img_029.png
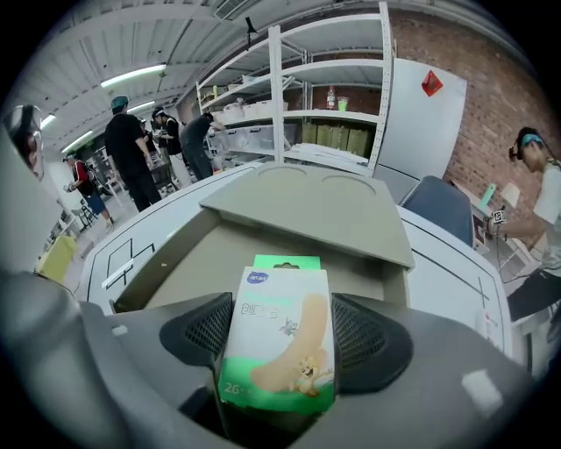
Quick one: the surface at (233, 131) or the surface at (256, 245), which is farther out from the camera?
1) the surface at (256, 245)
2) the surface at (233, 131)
2
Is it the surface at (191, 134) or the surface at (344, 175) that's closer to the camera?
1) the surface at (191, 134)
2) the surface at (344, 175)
2
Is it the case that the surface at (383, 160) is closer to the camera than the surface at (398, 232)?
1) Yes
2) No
2
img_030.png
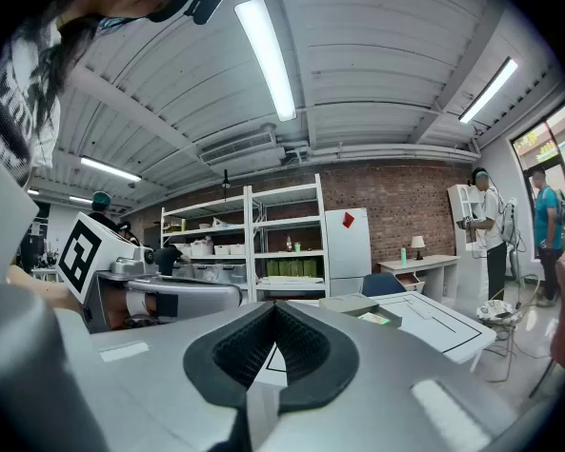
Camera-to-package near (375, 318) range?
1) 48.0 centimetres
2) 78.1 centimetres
1
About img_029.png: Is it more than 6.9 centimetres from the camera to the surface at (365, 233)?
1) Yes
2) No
1
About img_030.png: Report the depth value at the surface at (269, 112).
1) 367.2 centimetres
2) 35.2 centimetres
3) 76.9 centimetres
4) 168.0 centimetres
4
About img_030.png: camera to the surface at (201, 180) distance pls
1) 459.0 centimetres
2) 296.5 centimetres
2
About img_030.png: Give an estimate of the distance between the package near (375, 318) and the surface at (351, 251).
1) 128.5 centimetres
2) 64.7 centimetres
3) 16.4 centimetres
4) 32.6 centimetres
1
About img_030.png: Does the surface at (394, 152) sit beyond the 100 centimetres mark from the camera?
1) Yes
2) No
1
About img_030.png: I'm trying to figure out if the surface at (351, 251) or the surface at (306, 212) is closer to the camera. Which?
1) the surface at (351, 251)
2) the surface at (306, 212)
1
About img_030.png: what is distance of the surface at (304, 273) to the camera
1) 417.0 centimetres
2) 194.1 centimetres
2
